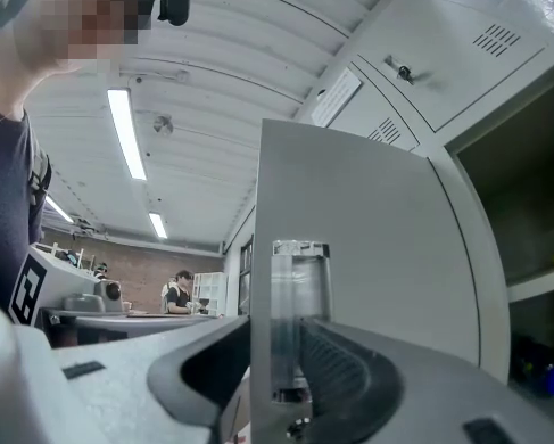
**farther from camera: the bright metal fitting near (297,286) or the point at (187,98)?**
point at (187,98)

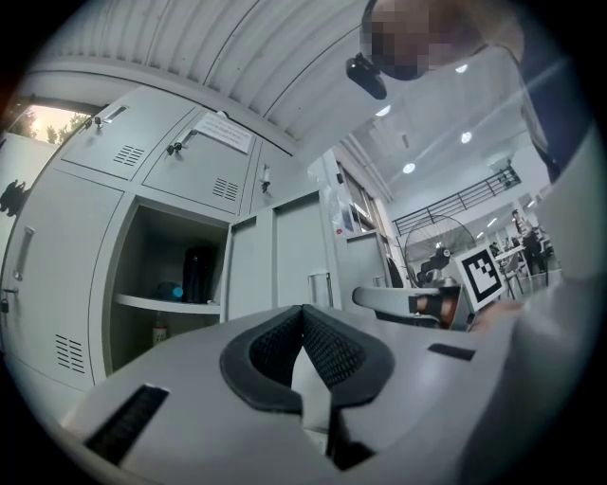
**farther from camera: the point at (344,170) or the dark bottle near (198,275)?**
point at (344,170)

